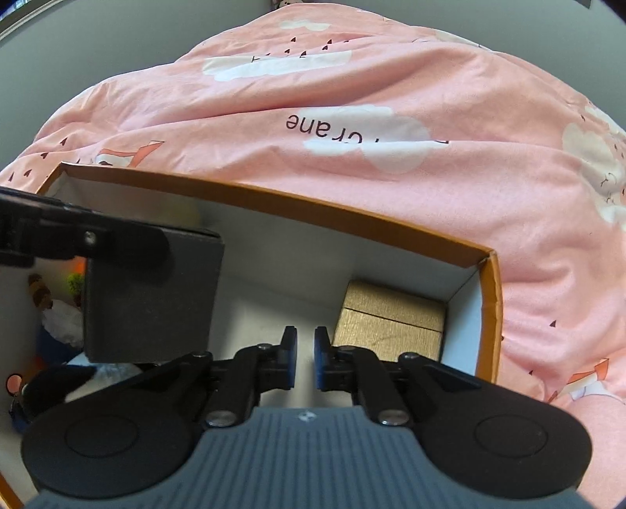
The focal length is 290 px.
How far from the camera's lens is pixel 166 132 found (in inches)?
10.90

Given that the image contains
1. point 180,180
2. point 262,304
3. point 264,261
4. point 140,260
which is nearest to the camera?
point 140,260

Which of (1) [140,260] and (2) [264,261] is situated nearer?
(1) [140,260]

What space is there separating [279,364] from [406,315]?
84 millimetres

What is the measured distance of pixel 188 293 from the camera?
0.136m

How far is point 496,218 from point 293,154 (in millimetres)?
189

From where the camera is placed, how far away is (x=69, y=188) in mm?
169

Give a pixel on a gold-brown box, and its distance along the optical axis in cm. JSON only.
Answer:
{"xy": [391, 325], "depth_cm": 14.9}

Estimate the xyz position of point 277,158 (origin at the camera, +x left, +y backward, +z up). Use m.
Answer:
(0.031, -0.264, 0.101)

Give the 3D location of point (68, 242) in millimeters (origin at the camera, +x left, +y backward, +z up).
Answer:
(87, -79, 8)

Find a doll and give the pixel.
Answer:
(42, 309)

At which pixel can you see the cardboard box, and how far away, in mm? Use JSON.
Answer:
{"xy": [313, 209], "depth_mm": 125}

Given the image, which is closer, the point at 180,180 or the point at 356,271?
the point at 180,180

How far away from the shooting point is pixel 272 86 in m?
0.276

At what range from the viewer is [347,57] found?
0.307m

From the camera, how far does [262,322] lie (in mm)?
206

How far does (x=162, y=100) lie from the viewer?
287 mm

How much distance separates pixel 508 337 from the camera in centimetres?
18.4

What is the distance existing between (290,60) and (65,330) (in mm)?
386

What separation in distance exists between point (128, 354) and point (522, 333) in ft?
0.866
